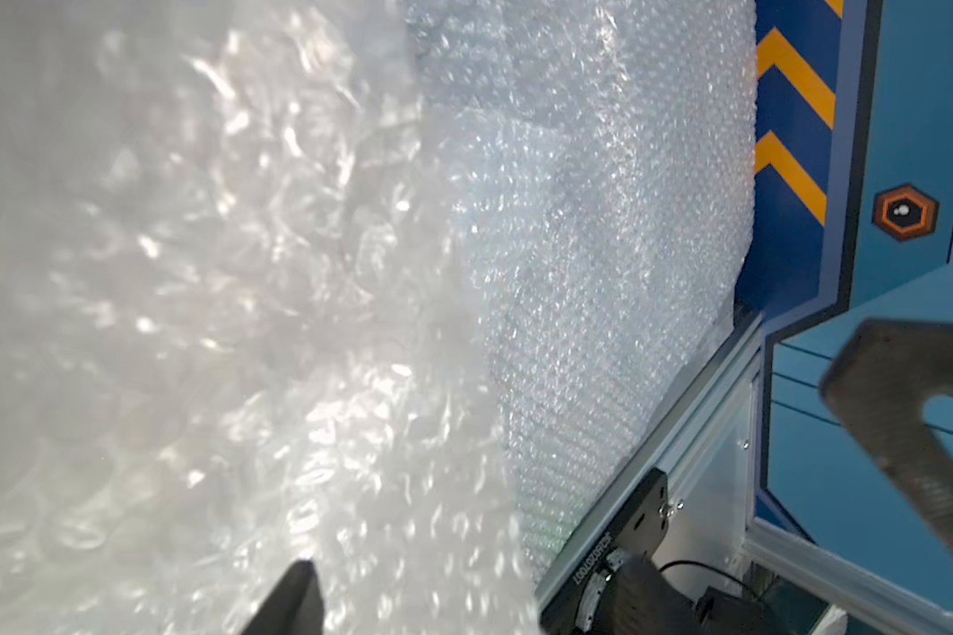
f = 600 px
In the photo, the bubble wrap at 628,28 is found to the right of the gripper.
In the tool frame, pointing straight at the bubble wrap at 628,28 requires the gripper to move up.
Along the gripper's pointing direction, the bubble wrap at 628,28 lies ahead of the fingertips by 10.8 inches.
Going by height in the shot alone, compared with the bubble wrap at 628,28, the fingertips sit lower.
